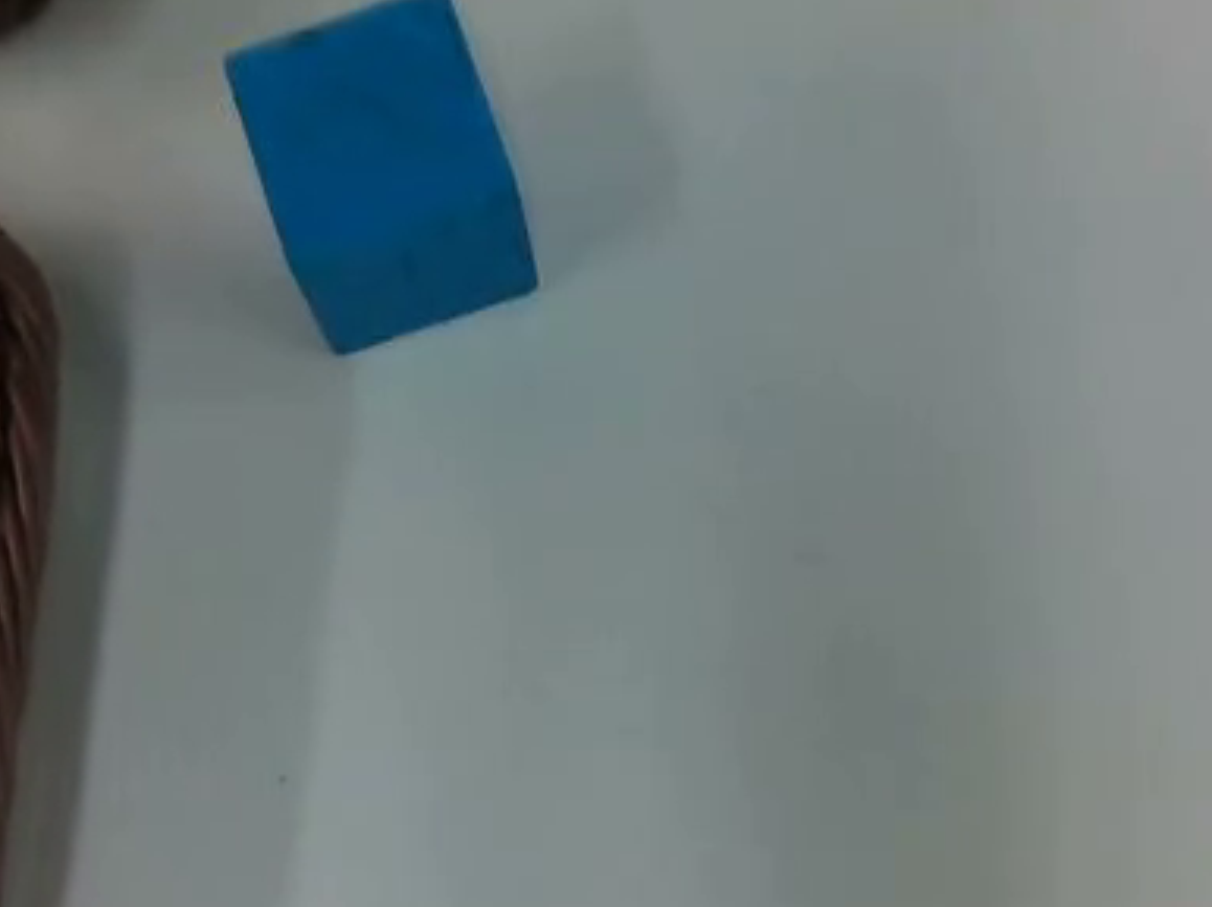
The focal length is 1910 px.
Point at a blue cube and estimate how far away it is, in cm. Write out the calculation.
Pixel: (381, 161)
Edges: (335, 22), (435, 322)
Size in pixels = √((435 − 335)² + (322 − 22)²) = 316 px
Physical size ≈ 6.5 cm
Depth = focal length × physical size / size in pixels = 1910 × 6.5 / 316 = 39.3 cm
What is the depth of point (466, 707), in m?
0.409
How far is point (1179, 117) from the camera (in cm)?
42.8
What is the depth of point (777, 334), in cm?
42.2
